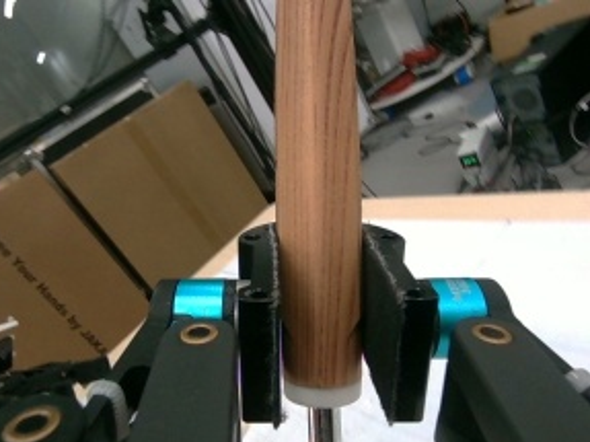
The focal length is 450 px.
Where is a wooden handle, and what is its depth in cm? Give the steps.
Location: (315, 112)
Endpoints: (278, 203), (360, 203)
Apparent size = 360 − 278 = 82 px
Real size ≈ 1.6 cm
Distance = focal length × real size / apparent size = 450 × 1.6 / 82 = 8.8 cm
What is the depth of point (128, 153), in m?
1.997
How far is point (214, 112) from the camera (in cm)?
230.3
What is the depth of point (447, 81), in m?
2.772
